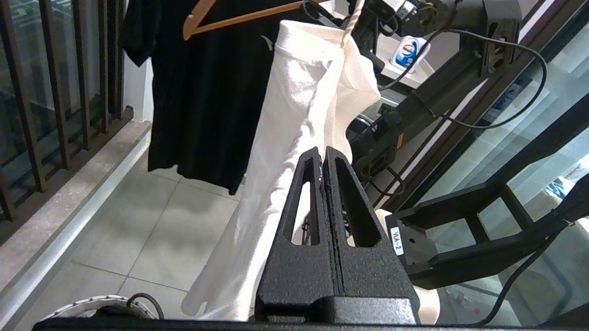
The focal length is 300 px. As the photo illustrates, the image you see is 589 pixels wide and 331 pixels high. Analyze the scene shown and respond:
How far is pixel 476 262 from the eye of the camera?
311 mm

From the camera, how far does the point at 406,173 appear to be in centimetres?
160.6

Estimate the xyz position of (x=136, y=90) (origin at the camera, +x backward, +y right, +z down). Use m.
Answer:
(-1.237, -0.653, -0.324)

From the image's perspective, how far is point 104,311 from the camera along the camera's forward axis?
732mm

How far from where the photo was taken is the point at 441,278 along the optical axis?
337mm

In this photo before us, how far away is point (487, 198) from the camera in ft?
1.129

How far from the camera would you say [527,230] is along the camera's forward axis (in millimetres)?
284

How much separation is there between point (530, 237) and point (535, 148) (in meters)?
0.100

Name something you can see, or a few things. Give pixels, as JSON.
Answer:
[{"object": "black garment", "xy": [202, 91]}, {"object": "laundry basket", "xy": [91, 304]}]

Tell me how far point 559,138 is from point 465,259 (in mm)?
150

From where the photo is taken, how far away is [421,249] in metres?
0.364

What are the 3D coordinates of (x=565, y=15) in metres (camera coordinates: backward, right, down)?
(-1.089, 0.988, -0.560)

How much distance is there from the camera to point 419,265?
1.126 ft

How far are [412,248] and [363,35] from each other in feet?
0.919
